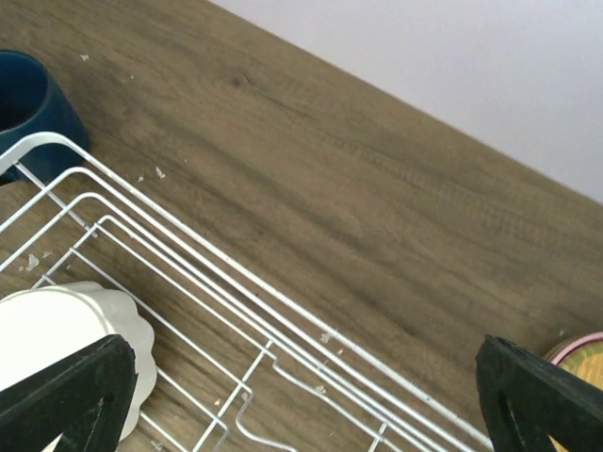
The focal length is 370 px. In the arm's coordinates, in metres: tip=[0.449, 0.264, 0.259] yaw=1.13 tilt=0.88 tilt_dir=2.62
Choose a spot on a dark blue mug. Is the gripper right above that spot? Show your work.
Dark blue mug: pixel (51, 112)
Where the gripper would land: (276, 384)
Offset right in the picture ≈ -0.201 m
Offset up in the picture ≈ 0.206 m
Picture right, in the arm's axes = (cos(yaw), sin(yaw)) = (cos(1.13), sin(1.13)) = (0.427, 0.904)
Picture up, in the arm's axes = (-sin(yaw), cos(yaw)) = (-0.904, 0.427)
Move = offset right × picture right + offset up × picture up = -0.201 × (0.427, 0.904) + 0.206 × (-0.904, 0.427) = (-0.272, -0.094) m
Target = tip + move = (0.449, 0.264) + (-0.272, -0.094) = (0.177, 0.170) m
Distance to move = √((-0.272)² + (-0.094)²) = 0.288 m
Lined up (within 0.02 m)? 0.288 ≥ 0.02, so no
